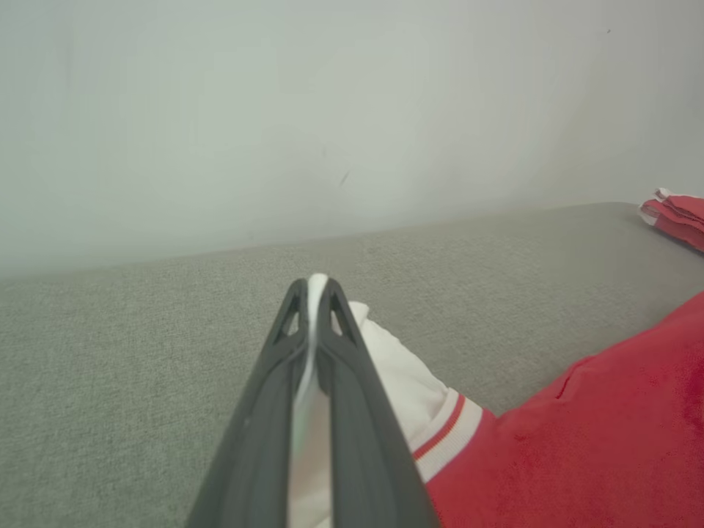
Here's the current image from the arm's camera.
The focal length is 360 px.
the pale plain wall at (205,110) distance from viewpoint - 342 millimeters
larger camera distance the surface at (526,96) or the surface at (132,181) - The surface at (526,96)
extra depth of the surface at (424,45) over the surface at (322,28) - 63 millimeters
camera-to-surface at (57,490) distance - 126 millimeters
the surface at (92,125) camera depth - 299 millimeters
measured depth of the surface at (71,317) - 206 millimeters
